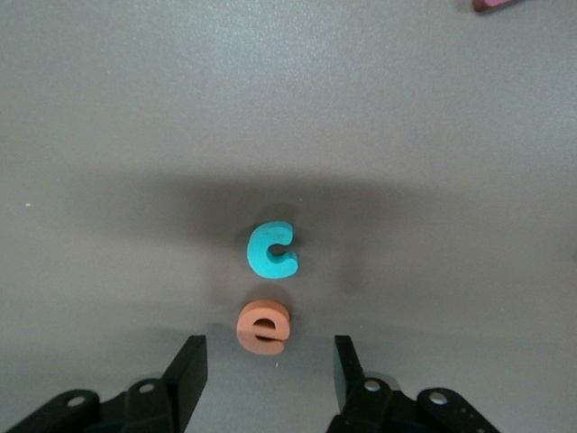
Prompt: Measure how far the spot at pixel column 202, row 346 and the spot at pixel column 389, row 43 are from each other. I need it in millimetres.
Response: 148 millimetres

Prompt: depth from camera for the spot at pixel column 202, row 346
I need it in millimetres.
Response: 152 millimetres

Prompt: Need depth of the spot at pixel column 22, row 76 from the camera. I need it in millimetres.
Response: 135 millimetres

Prompt: hey which is further back, the spot at pixel column 186, row 265 or the spot at pixel column 141, row 92
Response: The spot at pixel column 186, row 265

Prompt: Estimate depth: the spot at pixel column 389, row 43. I need it in millimetres.
Response: 138 millimetres

Prompt: the depth at the spot at pixel column 495, row 63, in millimetres?
Response: 142 millimetres

Prompt: At what distance from the camera does the spot at pixel column 455, row 118 appear, in millimetres?
Response: 147 millimetres

Prompt: If you stretched a string from the spot at pixel column 455, row 118 straight to the spot at pixel column 186, row 265, how long would it be, in millimetres?
Response: 135 millimetres

